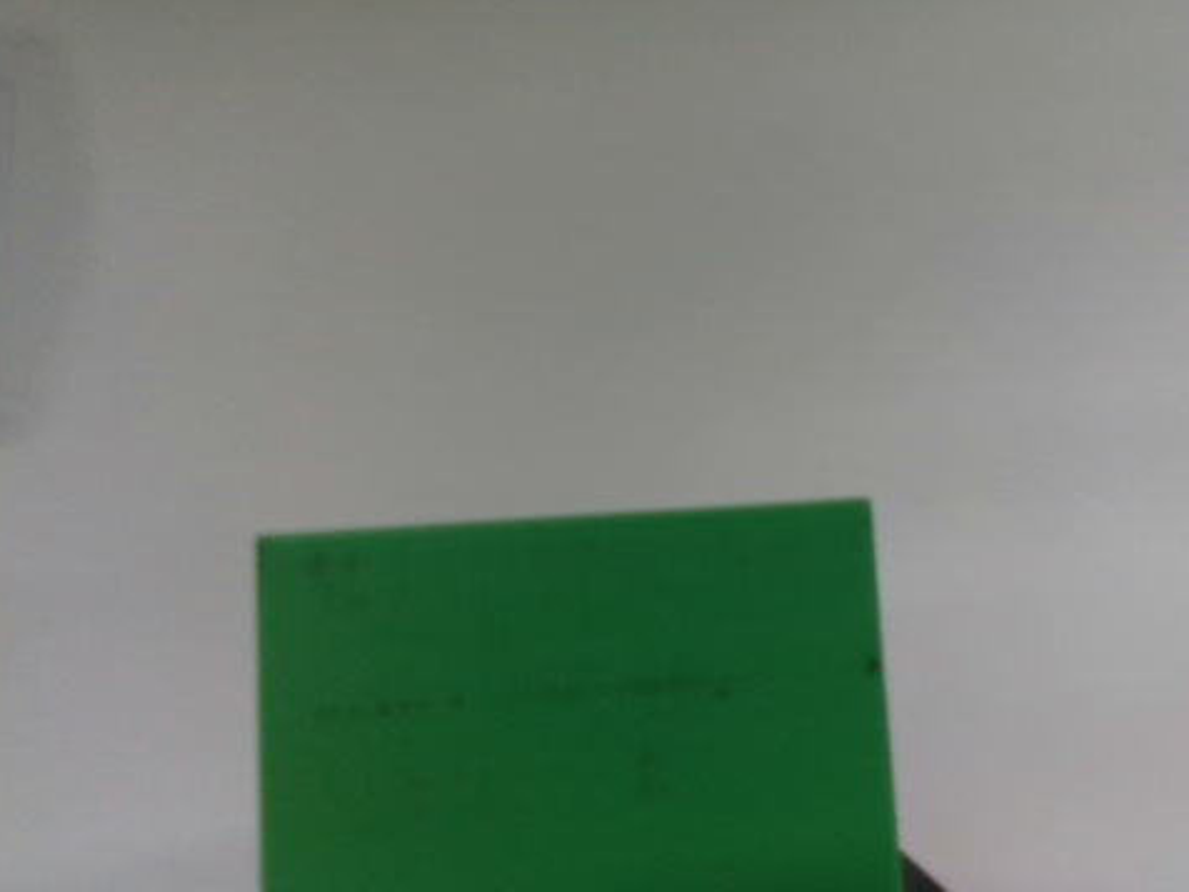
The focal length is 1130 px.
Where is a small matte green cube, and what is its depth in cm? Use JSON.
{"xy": [570, 705], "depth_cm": 9.3}
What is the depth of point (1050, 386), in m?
0.317
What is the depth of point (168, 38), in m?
0.345
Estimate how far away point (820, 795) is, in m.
0.092
